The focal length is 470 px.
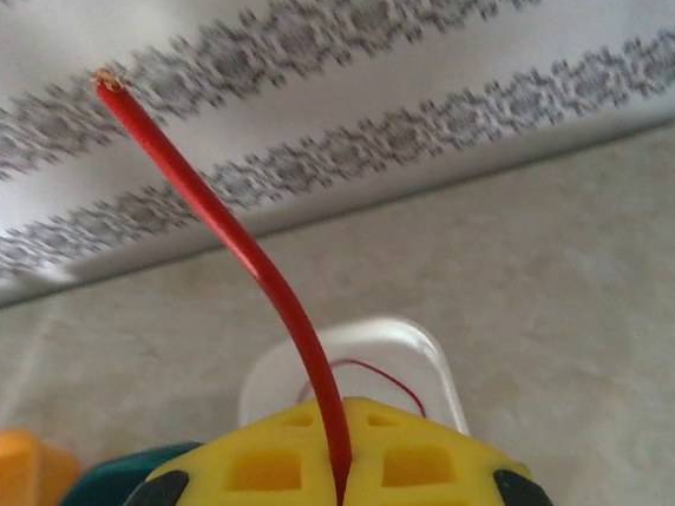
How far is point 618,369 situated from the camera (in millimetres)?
359

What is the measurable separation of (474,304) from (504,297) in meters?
0.026

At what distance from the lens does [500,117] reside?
17.63 inches

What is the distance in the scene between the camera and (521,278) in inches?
16.57

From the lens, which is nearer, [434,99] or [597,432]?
[597,432]

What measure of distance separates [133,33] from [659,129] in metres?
0.493

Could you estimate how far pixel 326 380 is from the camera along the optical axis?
70mm

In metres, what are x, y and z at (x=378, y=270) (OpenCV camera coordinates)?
(0.041, 0.018, 0.470)

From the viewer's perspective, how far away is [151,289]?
1.802 feet

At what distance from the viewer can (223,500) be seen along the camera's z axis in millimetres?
58

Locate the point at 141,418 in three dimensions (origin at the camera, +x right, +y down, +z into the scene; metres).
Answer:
(-0.197, 0.165, 0.461)

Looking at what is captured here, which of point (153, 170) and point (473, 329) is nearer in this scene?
point (473, 329)

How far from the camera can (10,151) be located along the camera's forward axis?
43.1 cm

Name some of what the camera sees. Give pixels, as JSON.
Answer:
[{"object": "red cable", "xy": [231, 230]}]

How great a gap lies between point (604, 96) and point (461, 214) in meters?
0.171

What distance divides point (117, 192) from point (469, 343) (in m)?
0.385

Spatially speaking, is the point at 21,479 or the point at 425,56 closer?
the point at 425,56

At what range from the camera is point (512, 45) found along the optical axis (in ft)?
1.267
